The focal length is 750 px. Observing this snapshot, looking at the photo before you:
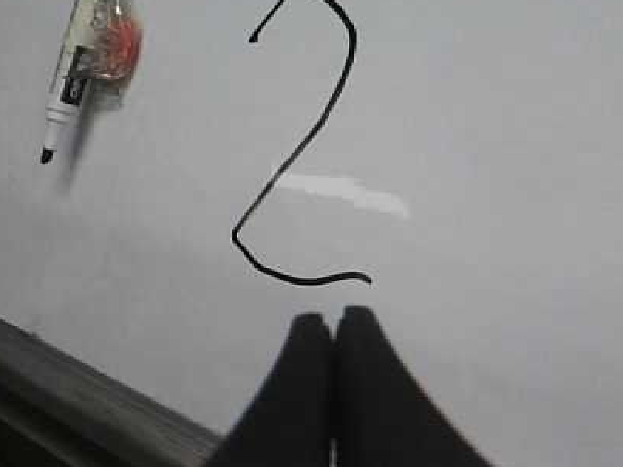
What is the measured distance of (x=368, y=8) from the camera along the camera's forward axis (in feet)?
0.983

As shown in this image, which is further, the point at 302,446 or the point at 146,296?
the point at 146,296

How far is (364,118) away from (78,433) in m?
0.203

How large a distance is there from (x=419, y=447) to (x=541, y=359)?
0.187 m

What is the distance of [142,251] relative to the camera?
355 millimetres

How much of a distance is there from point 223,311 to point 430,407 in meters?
0.242

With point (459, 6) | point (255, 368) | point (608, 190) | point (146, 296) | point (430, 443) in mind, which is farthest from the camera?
point (146, 296)

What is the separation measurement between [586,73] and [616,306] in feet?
0.254

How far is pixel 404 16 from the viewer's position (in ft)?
0.952

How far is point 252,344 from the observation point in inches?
12.34

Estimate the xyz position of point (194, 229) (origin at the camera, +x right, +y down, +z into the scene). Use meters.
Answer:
(-0.052, -0.002, 0.338)

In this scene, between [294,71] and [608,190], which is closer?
[608,190]

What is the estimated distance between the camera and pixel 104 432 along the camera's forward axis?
350 millimetres

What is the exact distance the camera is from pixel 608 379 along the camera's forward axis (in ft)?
0.788

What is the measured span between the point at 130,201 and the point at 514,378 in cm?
19.7

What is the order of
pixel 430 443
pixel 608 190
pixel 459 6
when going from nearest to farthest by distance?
pixel 430 443, pixel 608 190, pixel 459 6

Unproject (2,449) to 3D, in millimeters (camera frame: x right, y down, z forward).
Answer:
(-172, 119, 445)

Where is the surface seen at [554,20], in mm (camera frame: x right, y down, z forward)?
(85, -74, 257)

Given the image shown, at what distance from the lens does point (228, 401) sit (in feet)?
1.041

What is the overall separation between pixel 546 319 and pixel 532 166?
51 mm

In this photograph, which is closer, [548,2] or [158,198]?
[548,2]

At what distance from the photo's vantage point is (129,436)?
338 mm

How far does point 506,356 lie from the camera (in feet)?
0.849
